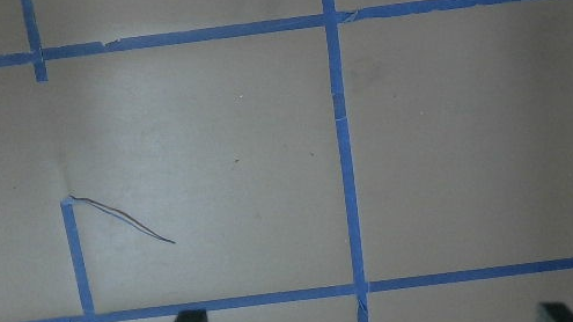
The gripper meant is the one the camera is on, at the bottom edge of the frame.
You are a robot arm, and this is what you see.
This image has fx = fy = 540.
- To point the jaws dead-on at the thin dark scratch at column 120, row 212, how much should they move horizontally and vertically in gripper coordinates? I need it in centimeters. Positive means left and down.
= (+19.4, +5.4)
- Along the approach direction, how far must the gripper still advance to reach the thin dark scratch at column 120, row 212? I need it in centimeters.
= 30.5
